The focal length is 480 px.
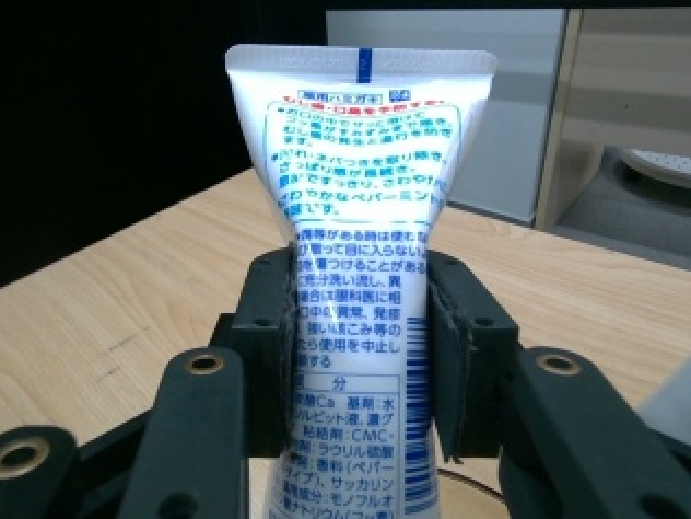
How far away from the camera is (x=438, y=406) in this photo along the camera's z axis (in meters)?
0.084

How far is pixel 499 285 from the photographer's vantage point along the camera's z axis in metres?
0.335

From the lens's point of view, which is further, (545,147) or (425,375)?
(545,147)

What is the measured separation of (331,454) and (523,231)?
1.139 feet

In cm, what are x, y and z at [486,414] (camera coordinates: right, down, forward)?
(2.2, 2.4, 7.5)

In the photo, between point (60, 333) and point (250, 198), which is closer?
point (60, 333)

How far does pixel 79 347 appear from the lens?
307 mm

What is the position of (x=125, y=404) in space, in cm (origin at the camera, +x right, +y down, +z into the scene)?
(-12.6, 8.3, 26.4)

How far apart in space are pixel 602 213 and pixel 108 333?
143.1 centimetres

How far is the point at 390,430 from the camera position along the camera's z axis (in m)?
0.082

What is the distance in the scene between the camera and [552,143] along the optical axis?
1.205m

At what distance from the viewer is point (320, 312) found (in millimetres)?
85

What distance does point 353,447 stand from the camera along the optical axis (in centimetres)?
8.1

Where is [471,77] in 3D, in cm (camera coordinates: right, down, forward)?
(2.5, -3.6, 9.7)

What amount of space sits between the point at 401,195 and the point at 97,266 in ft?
1.223

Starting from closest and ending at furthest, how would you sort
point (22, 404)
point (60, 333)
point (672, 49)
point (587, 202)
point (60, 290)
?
point (22, 404) < point (60, 333) < point (60, 290) < point (672, 49) < point (587, 202)

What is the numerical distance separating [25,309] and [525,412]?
15.23 inches

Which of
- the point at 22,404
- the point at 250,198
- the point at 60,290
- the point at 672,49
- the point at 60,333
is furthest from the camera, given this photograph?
the point at 672,49

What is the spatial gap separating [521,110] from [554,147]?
123 millimetres

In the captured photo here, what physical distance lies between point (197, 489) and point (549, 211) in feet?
4.614

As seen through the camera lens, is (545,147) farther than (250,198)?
Yes

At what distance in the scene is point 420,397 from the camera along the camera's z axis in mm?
84

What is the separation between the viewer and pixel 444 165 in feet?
0.299
